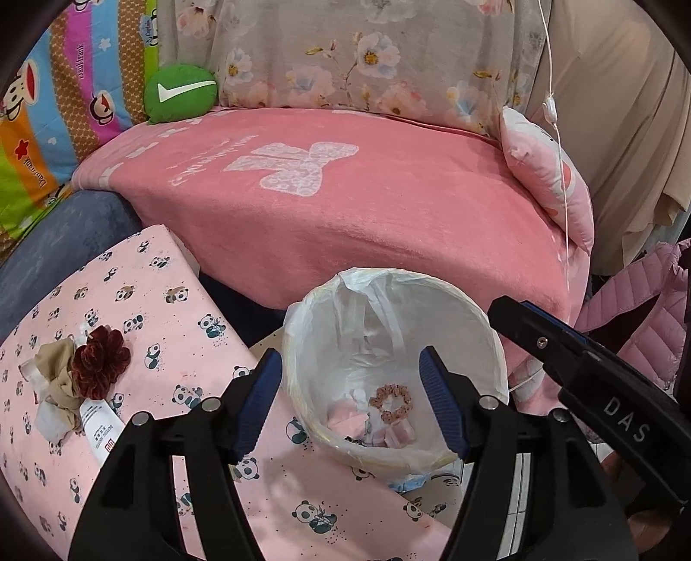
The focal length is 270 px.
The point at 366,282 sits 32.2 centimeters from the camera.
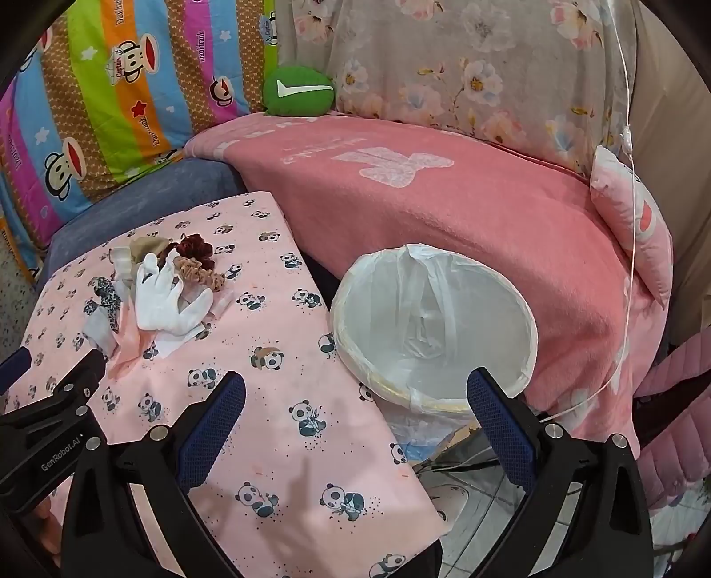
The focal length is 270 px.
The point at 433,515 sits 16.7 centimeters from the camera.
